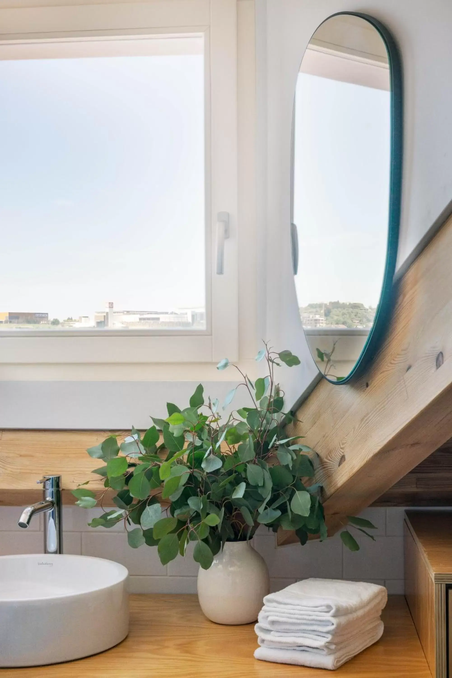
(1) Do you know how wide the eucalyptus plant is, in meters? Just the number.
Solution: 0.6
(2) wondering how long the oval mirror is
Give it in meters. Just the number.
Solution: 0.8
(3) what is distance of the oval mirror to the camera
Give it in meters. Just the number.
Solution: 2.1
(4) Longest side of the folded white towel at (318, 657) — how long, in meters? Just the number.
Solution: 0.3
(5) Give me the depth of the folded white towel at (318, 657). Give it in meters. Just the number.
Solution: 2.1
